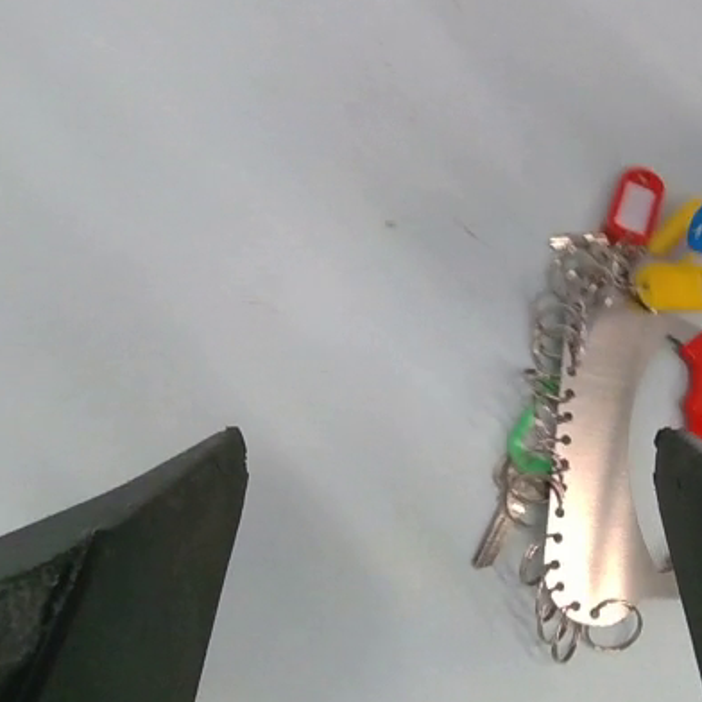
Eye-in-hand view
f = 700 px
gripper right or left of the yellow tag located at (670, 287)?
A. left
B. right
A
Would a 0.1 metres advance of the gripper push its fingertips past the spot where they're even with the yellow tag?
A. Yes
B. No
B
